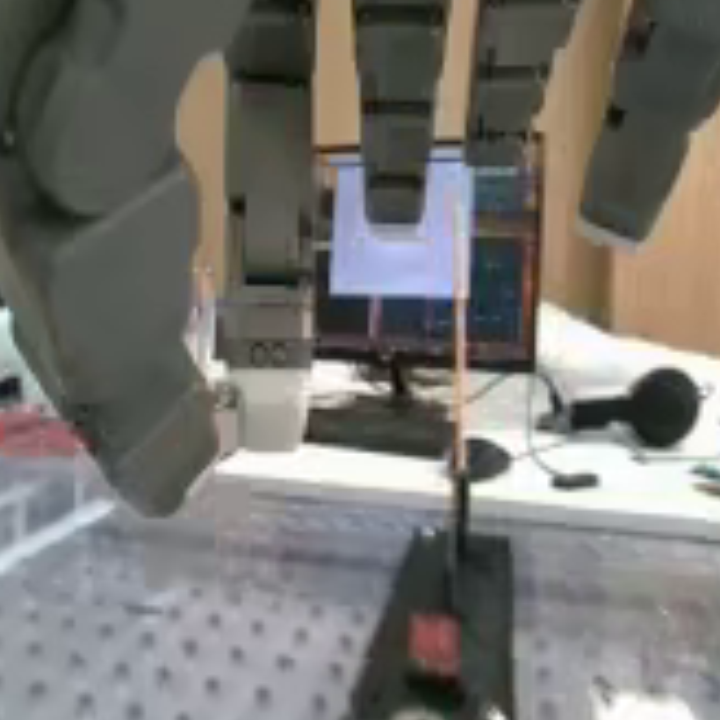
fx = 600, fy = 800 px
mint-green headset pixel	No mint-green headset in this image
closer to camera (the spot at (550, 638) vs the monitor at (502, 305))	The spot at (550, 638)
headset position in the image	(660, 406)
